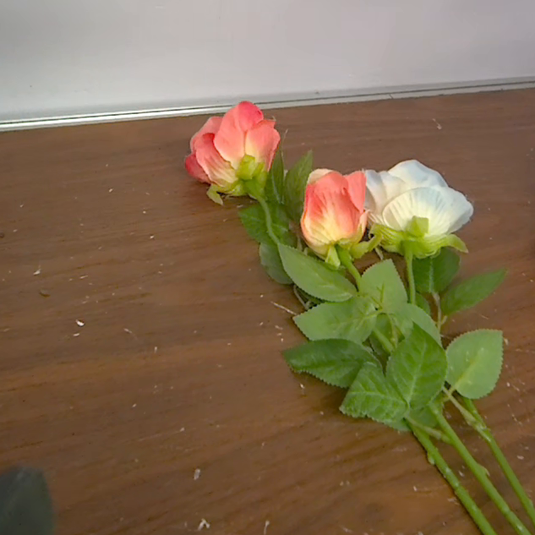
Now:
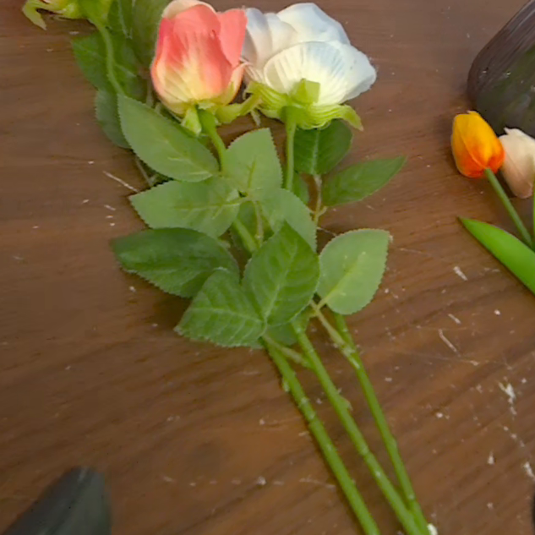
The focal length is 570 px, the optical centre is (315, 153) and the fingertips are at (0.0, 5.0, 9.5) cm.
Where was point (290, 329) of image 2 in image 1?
[429, 411]
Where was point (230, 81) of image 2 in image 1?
[358, 224]
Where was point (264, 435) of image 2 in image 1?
[419, 499]
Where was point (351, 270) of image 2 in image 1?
[473, 363]
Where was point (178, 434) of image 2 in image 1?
[350, 495]
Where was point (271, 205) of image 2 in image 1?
[401, 317]
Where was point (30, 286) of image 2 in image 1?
[230, 386]
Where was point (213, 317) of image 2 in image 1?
[367, 398]
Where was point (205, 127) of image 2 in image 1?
[343, 261]
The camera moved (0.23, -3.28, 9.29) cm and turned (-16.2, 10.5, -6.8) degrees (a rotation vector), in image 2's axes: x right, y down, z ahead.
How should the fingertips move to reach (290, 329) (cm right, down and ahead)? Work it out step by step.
Same point in image 1: (429, 411)
Lens distortion: small, but non-square pixels can throw off triangulation
Estimated depth ≈ 27.5 cm
Right of the camera ≈ -1.2 cm
Down from the camera ≈ 7.9 cm
Offset = (right, down, depth) - fingertips = (-1.2, 7.9, 27.5) - (0.0, 5.0, 9.5) = (-1.2, 2.9, 18.0) cm
Between the fingers? no
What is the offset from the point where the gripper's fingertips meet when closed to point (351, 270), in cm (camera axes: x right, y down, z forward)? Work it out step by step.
Same point in image 1: (473, 363)
Lens distortion: small, but non-square pixels can throw off triangulation
Estimated depth ≈ 29.4 cm
Right of the camera ≈ 1.9 cm
Down from the camera ≈ 5.6 cm
Offset = (right, down, depth) - fingertips = (1.9, 5.6, 29.4) - (0.0, 5.0, 9.5) = (1.9, 0.6, 19.9) cm
Between the fingers? no
